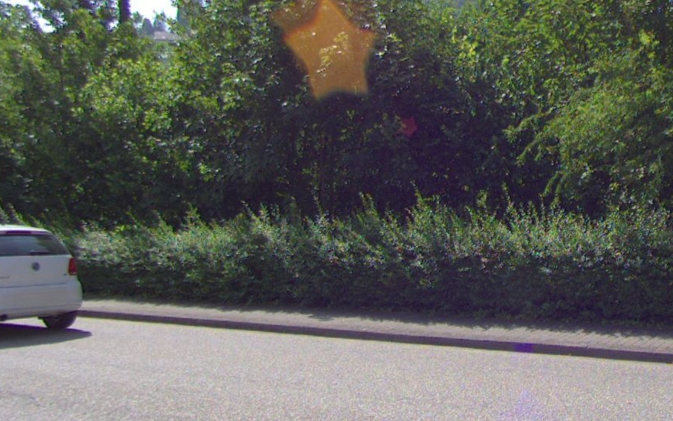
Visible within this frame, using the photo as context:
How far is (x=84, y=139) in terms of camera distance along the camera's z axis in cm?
1889

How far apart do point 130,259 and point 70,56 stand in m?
7.21

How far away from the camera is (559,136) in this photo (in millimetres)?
9765

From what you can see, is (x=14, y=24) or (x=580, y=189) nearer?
(x=580, y=189)

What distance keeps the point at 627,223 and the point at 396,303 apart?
12.0 ft

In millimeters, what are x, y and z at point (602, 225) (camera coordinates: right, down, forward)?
(3616, 194, 9857)

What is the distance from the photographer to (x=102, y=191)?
18419mm

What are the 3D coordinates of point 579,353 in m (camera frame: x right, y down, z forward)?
(2.65, 1.49, 7.90)

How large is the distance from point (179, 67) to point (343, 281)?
7534 millimetres

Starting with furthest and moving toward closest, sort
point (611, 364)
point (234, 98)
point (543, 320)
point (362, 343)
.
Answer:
1. point (234, 98)
2. point (543, 320)
3. point (362, 343)
4. point (611, 364)

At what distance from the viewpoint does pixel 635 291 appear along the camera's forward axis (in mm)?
9205

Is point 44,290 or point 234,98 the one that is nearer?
point 44,290

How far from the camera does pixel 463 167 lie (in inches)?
543

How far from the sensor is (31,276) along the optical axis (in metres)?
10.0

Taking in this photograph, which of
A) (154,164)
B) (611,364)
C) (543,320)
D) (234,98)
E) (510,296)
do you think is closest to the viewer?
(611,364)

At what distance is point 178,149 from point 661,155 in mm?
9769

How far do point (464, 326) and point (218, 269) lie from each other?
17.0 feet

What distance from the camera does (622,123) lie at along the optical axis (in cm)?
1079

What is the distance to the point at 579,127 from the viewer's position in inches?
379

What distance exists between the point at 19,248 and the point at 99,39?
1240cm

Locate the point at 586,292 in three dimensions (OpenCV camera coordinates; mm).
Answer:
(3300, 1036, 9580)

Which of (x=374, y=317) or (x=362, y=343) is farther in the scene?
(x=374, y=317)

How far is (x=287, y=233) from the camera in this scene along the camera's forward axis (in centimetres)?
1270
